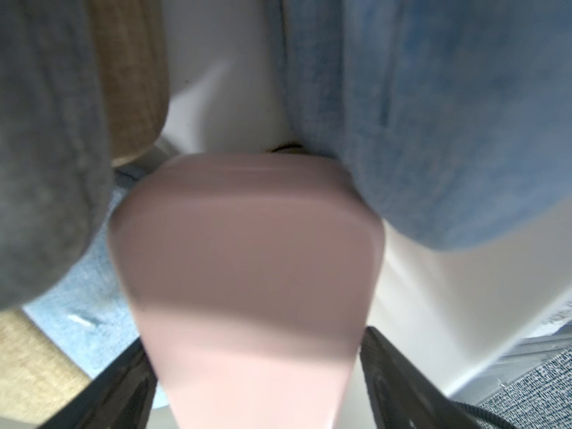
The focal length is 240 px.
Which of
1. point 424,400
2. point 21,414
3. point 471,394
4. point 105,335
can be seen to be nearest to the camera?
point 424,400

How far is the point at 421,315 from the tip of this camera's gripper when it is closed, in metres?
0.07

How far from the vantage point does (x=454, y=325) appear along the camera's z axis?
0.10 meters

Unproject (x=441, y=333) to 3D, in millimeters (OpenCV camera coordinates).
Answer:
(65, 47, 110)

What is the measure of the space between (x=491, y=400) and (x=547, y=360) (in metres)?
0.12

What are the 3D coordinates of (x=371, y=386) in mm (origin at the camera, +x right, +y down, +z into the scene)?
(32, 61, 97)

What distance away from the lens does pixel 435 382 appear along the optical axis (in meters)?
0.12

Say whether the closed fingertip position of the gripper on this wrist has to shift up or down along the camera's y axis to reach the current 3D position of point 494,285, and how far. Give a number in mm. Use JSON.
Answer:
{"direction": "up", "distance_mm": 26}

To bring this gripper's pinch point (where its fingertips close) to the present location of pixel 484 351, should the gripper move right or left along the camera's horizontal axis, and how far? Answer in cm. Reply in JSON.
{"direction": "right", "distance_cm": 8.1}

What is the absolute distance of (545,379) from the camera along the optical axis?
0.41 m

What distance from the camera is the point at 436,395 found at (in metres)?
0.07

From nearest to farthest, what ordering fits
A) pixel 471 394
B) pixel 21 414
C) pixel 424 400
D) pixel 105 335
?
1. pixel 424 400
2. pixel 105 335
3. pixel 21 414
4. pixel 471 394

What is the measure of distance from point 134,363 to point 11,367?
7.5 centimetres

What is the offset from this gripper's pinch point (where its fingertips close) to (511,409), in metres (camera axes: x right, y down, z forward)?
(0.377, 0.252, 0.347)

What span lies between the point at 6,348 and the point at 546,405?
0.65 meters

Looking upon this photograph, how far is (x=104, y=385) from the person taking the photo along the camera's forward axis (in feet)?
0.21

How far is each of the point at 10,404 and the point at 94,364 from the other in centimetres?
5.8

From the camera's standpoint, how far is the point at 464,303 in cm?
9.9

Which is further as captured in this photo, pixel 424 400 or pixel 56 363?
pixel 56 363

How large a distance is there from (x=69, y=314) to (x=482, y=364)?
0.520ft

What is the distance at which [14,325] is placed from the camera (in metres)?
0.08

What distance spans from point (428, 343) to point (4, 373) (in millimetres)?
189

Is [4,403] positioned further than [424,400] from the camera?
Yes

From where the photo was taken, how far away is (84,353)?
9.7 centimetres

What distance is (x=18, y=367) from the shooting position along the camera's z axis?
0.312 feet

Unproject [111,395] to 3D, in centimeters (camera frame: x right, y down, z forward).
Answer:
(-4.9, 4.7, 6.3)

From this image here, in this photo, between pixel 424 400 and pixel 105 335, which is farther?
pixel 105 335
